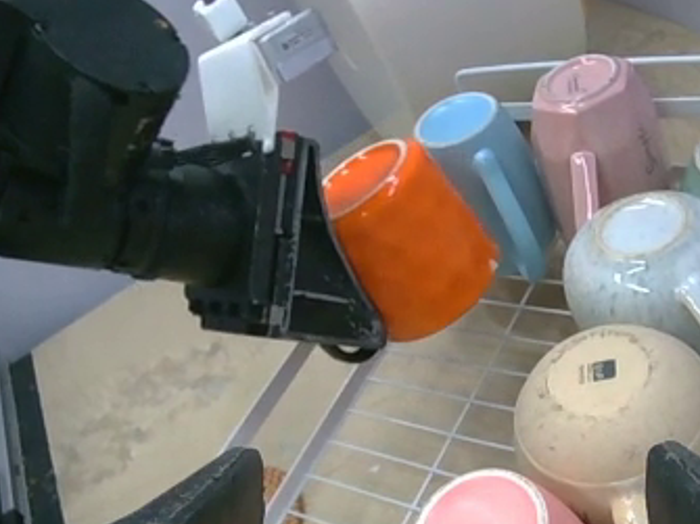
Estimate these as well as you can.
Q: How far would my fingertips travel in a straight line to get to the beige mug seen at (623, 389)?
A: 8.6 inches.
Q: how much do we shift the wrist sideways to center the fingers on the pink mug seen at (596, 134)
A: Right 3.2 inches.
Q: Tell me whether the jaws would still fall short of the orange mug seen at (425, 255) once pushed 4.6 inches along their axis. Yes or no?
A: Yes.
